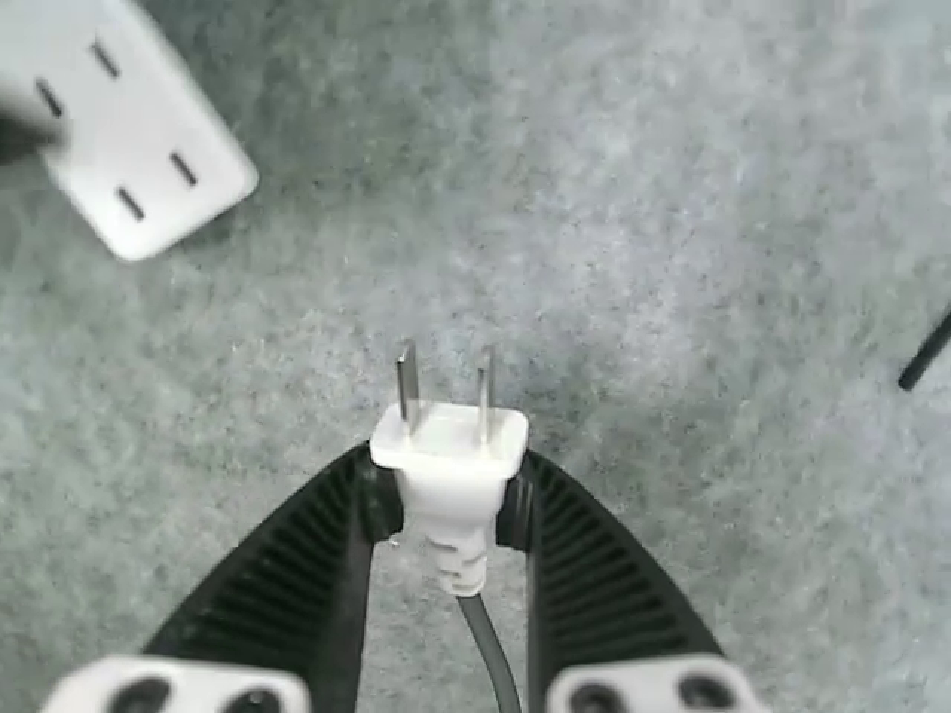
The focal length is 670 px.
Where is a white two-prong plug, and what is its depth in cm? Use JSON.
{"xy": [453, 453], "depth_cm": 11.8}
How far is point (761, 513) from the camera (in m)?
0.21
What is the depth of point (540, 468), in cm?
12.2
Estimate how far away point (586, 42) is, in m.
0.17
